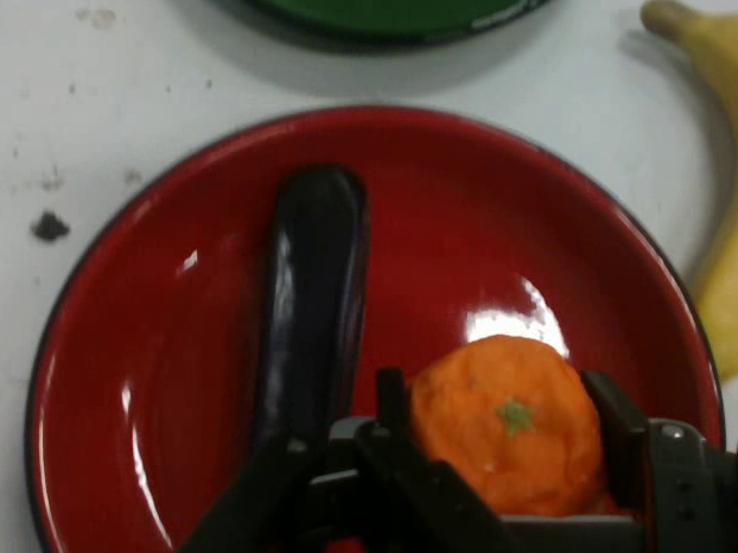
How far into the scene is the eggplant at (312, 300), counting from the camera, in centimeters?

26.9cm.

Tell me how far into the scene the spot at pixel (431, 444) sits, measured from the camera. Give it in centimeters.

14.9cm.

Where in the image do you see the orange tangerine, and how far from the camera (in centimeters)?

(509, 424), 14.9cm

